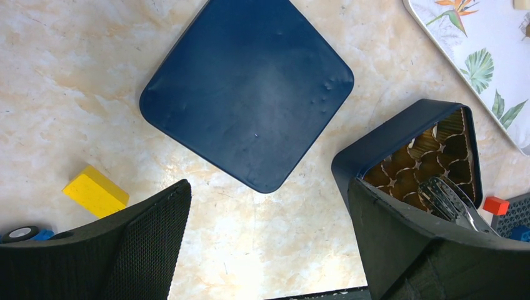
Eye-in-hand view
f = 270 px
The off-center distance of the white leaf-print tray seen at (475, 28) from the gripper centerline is 29.0 cm to the right.
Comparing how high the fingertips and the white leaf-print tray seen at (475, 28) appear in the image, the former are lower.
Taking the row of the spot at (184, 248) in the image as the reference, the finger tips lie above it.
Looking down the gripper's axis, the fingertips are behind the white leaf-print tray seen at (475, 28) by 29.2 cm.
